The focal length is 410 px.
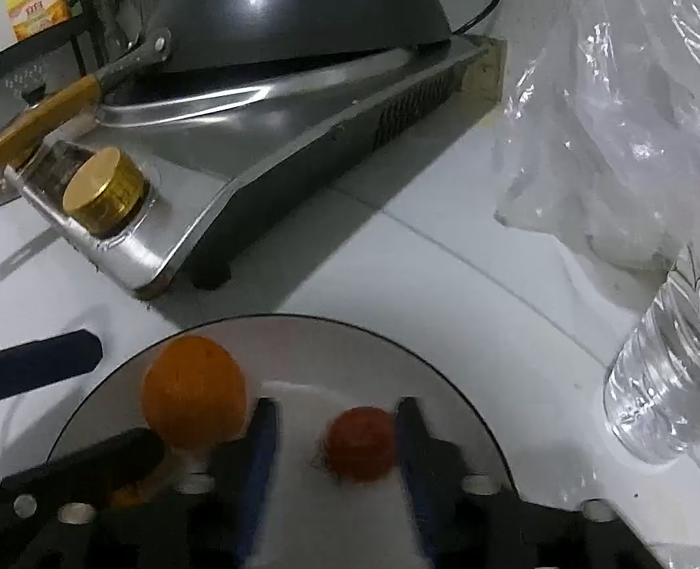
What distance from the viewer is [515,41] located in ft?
1.22

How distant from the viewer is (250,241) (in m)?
0.24

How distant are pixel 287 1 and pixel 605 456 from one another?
329mm

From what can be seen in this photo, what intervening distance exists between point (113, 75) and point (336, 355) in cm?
27.6

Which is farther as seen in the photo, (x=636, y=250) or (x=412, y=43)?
(x=412, y=43)

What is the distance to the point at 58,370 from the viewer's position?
122 millimetres

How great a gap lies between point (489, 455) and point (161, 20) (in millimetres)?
362

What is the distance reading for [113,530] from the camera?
6.1 cm

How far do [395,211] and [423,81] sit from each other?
9.6cm

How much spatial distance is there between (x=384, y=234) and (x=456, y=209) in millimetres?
57

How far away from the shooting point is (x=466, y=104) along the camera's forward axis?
1.347 ft

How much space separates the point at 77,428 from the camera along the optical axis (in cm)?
13.2

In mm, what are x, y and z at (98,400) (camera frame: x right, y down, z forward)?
(-106, 48, 142)

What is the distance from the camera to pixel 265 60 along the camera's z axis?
0.789 ft

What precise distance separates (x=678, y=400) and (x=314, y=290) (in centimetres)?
18.7

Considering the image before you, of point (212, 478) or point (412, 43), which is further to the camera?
point (412, 43)

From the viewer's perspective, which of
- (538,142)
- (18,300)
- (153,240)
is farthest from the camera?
(18,300)

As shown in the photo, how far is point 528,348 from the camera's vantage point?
18.6cm

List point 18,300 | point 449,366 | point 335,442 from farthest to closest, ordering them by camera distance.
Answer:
point 18,300 > point 449,366 > point 335,442

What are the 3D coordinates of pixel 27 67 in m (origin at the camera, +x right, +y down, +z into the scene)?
(-0.806, -0.566, 0.666)

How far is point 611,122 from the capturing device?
151mm

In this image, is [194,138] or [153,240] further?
[194,138]

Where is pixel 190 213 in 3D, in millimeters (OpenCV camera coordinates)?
(-65, -30, 156)
